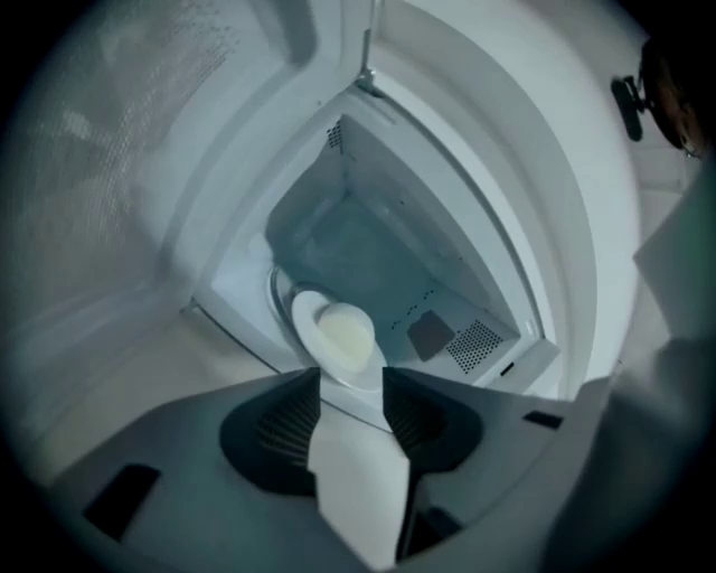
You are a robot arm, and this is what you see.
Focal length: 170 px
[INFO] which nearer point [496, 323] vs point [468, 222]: point [468, 222]
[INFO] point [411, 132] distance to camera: 0.094 m
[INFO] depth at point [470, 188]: 0.106 m
